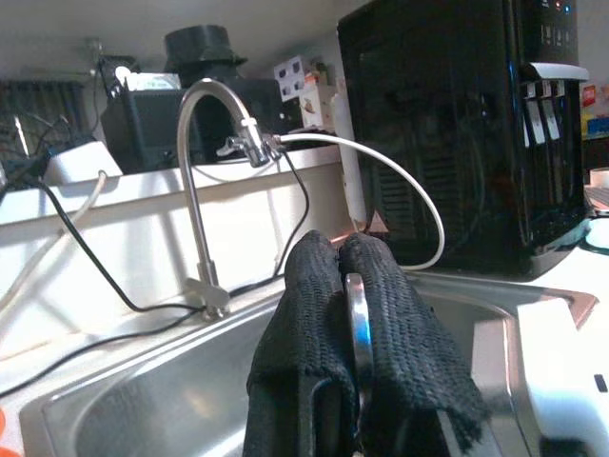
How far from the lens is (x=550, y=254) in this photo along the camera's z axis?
57.6cm

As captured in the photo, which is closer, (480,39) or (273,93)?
(480,39)

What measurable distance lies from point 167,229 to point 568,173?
2.296ft

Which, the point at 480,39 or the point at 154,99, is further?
the point at 154,99

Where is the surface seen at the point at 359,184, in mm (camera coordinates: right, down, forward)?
(98, -88, 745)

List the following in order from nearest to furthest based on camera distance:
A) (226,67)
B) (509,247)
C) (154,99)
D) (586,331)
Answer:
(586,331) < (509,247) < (154,99) < (226,67)

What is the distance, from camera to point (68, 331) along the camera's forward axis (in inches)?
21.08

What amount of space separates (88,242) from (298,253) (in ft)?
1.808

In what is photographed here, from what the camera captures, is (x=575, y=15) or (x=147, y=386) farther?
(x=575, y=15)

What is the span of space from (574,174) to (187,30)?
2.596 feet

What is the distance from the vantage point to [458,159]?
1.917 ft

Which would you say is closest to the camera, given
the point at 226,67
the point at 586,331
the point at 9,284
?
the point at 586,331

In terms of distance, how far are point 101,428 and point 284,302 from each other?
1.520ft

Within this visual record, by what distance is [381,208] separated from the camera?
716mm

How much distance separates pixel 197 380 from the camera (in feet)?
1.772

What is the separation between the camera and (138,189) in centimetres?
56.1

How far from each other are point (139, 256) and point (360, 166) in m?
0.421

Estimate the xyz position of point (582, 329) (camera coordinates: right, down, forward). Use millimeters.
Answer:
(285, 104, 398)

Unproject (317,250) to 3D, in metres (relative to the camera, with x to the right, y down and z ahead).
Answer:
(0.002, 0.005, 0.087)

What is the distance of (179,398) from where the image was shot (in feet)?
1.712

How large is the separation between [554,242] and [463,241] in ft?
0.419

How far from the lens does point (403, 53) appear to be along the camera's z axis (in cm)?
60.3

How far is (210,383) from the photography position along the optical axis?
0.554m
